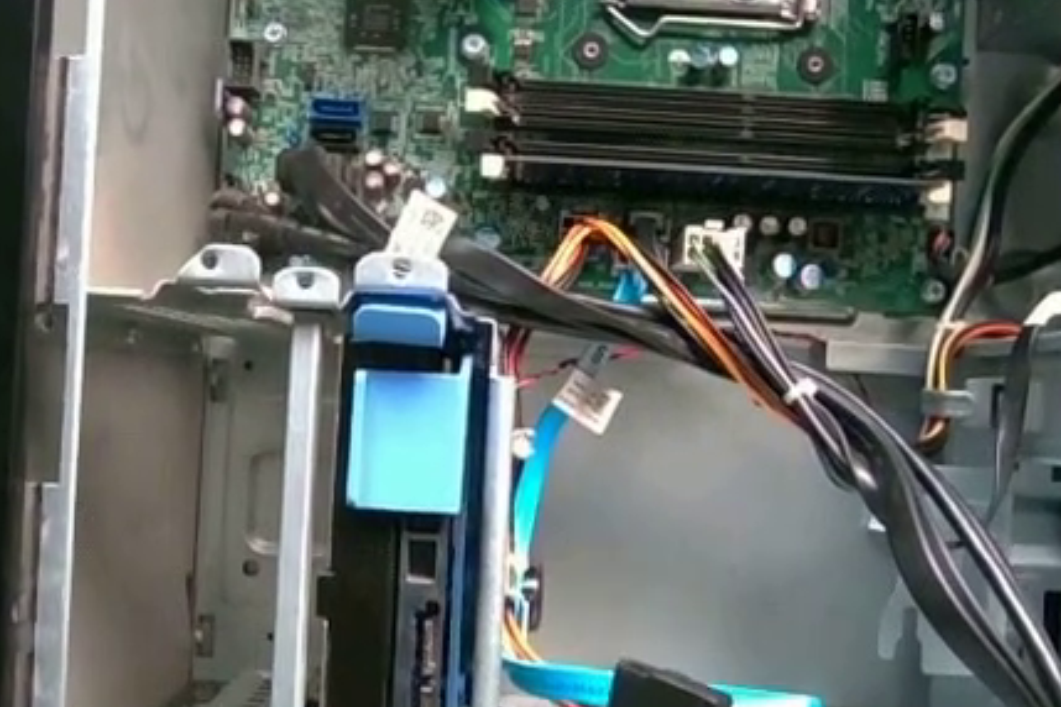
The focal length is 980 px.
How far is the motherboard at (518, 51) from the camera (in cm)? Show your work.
Real span ≈ 24.2 cm
Opposite edges: (231, 51), (960, 51)
Apparent span = 960 - 231 = 729 px
Distance = focal length × real span / apparent span = 980 × 24.2 / 729 = 32.5 cm
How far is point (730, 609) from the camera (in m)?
0.34
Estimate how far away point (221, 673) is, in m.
0.34
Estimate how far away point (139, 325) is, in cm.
26.4
